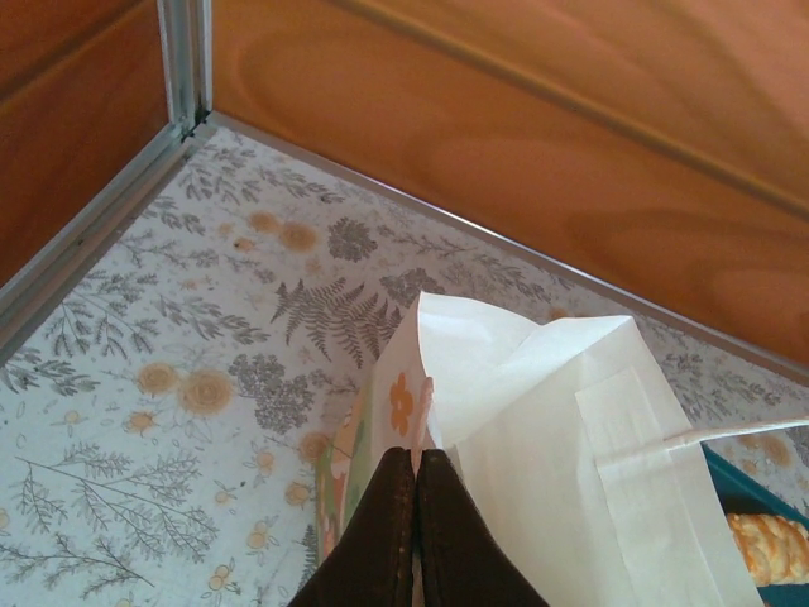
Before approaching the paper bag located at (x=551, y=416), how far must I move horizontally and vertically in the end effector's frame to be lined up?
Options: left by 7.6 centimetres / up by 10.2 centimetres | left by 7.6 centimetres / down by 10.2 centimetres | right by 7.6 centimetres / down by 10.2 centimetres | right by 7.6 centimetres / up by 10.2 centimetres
right by 7.6 centimetres / down by 10.2 centimetres

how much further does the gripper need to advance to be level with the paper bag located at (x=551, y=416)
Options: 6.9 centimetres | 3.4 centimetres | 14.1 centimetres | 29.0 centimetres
14.1 centimetres

